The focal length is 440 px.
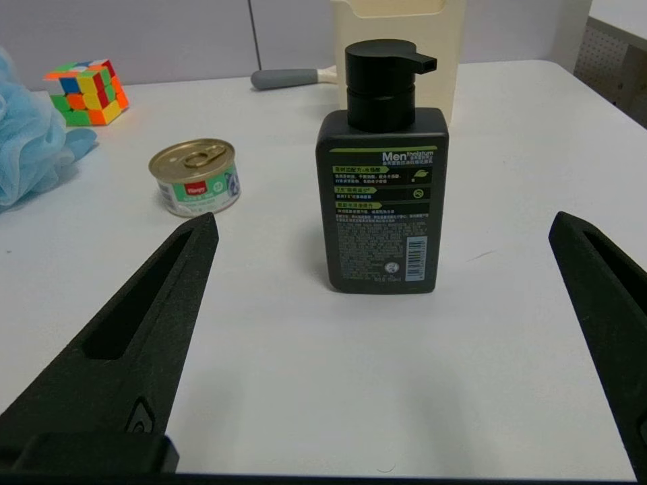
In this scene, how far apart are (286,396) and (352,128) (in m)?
0.133

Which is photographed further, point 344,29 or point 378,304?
point 344,29

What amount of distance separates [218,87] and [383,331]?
471 mm

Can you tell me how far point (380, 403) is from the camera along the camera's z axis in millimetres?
203

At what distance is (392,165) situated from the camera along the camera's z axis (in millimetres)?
205

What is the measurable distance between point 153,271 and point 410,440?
0.470ft

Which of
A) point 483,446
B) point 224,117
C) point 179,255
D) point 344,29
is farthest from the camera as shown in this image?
point 224,117

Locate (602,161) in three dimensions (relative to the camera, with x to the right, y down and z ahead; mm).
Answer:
(242, -70, 366)

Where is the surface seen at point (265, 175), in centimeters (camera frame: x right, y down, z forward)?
(-5.0, -5.9, 39.0)

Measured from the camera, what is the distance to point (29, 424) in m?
0.063

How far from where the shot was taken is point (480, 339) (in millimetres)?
227

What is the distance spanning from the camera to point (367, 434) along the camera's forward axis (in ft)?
0.630

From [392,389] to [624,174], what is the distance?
28.4cm

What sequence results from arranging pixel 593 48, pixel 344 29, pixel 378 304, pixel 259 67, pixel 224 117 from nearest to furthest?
pixel 378 304
pixel 344 29
pixel 224 117
pixel 259 67
pixel 593 48

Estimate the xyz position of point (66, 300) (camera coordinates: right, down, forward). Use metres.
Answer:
(-0.162, 0.037, 0.283)

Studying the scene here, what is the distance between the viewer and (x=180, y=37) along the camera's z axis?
23.29 inches

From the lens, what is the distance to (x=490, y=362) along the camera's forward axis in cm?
21.5

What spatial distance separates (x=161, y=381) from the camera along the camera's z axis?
8.5 centimetres

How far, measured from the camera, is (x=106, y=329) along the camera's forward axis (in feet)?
0.268

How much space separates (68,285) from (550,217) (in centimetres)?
33.5

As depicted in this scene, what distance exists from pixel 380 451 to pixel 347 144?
5.39 inches

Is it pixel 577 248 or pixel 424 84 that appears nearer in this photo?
pixel 577 248

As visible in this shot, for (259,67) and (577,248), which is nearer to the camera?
(577,248)
